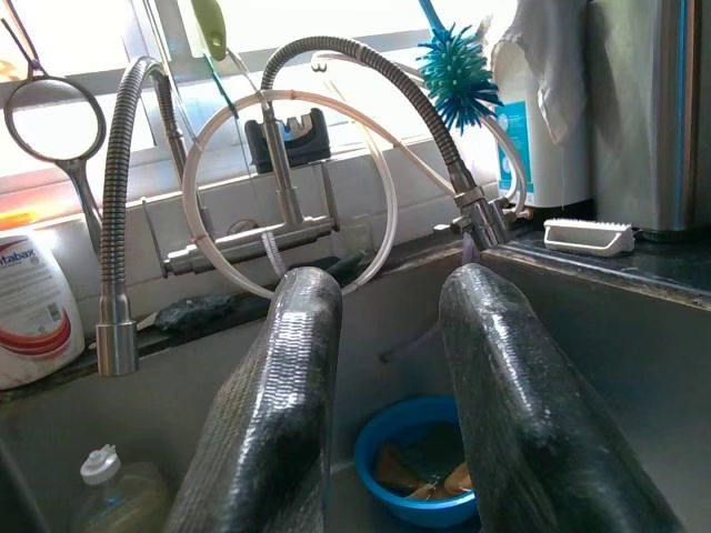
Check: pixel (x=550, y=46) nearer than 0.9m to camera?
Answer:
Yes
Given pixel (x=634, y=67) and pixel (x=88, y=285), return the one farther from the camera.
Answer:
That would be pixel (x=88, y=285).
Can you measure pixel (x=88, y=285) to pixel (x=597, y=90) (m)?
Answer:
Best guess: 0.548m.
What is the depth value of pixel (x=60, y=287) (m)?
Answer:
It's 0.411m away.
